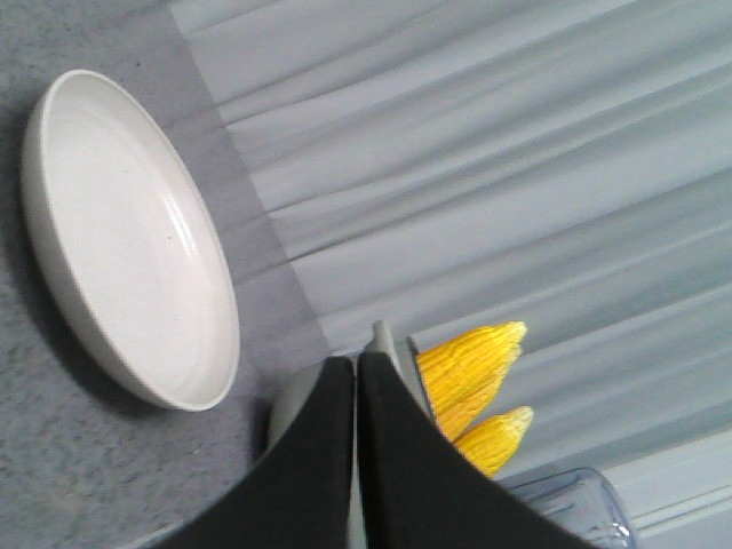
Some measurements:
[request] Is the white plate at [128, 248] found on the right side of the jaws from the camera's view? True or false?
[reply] false
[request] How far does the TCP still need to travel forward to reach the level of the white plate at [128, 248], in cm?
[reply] approximately 19.4 cm
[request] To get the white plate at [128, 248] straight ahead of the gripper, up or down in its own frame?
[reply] down
